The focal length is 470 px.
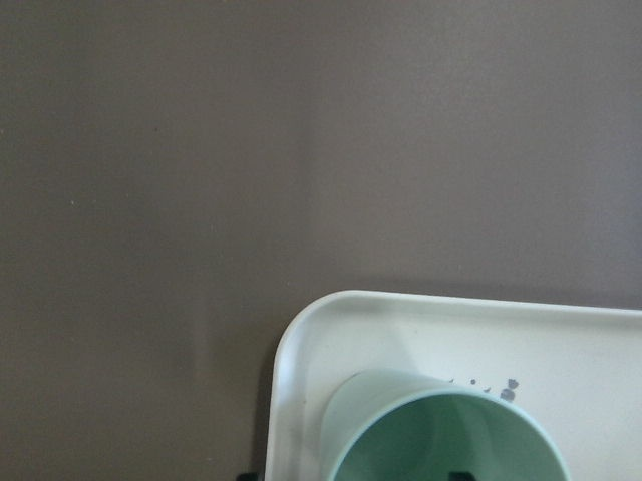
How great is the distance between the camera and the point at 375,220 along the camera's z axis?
221mm

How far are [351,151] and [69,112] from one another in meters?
0.128

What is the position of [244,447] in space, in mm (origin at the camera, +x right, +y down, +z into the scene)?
(-34, 91, 208)

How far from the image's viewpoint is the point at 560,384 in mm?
226

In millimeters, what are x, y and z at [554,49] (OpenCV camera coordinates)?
(119, -99, 237)

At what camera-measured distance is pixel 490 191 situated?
0.751 ft

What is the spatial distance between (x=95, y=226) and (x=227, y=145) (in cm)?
6.8

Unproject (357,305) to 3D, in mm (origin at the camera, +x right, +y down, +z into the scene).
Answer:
(16, 28, 213)

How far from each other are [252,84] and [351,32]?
0.055 metres

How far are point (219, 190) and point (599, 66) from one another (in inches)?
8.02

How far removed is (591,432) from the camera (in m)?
0.227

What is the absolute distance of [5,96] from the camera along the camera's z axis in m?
0.204

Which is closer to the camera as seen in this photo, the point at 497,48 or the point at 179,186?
the point at 179,186

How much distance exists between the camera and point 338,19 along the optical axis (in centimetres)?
22.5

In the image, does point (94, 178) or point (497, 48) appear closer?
point (94, 178)

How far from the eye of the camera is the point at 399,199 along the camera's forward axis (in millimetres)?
223

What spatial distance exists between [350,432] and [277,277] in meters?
0.074

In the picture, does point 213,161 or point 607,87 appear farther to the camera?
point 607,87

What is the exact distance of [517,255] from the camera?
0.750 ft

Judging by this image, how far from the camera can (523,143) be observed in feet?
0.763
